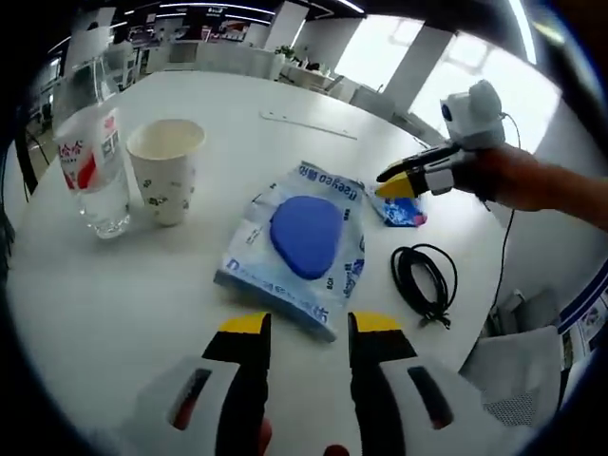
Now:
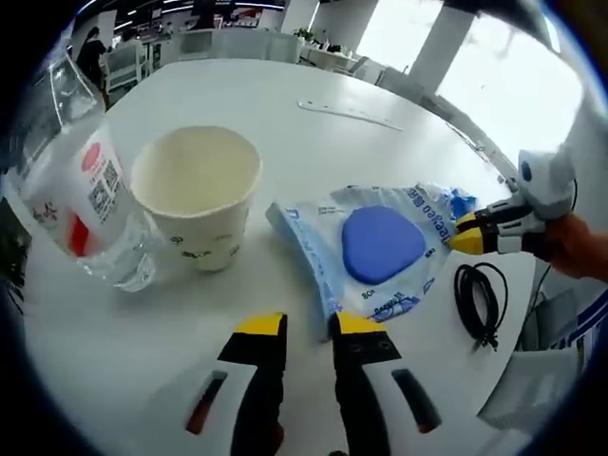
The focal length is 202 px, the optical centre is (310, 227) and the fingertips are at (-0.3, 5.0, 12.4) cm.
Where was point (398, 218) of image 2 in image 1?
[328, 206]
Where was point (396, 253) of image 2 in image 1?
[321, 237]
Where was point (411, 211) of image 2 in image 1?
[341, 198]
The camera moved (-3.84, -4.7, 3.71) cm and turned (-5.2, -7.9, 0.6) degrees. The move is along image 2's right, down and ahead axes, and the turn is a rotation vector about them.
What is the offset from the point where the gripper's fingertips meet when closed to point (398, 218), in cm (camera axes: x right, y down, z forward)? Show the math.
In image 1: (328, 206)
Lens distortion: too large to triangulate
Estimated depth ≈ 20.8 cm
Right of the camera ≈ 9.8 cm
Down from the camera ≈ -1.1 cm
From the fingertips = (right, down, depth) - fingertips = (9.8, -1.1, 20.8) - (-0.3, 5.0, 12.4) = (10.1, -6.1, 8.4) cm
Between the fingers? no
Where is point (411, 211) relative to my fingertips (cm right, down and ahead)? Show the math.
In image 1: (341, 198)
Lens distortion: too large to triangulate
Estimated depth ≈ 22.3 cm
Right of the camera ≈ 12.4 cm
Down from the camera ≈ -2.0 cm
From the fingertips = (right, down, depth) - fingertips = (12.4, -2.0, 22.3) - (-0.3, 5.0, 12.4) = (12.7, -7.0, 9.9) cm
Between the fingers? no
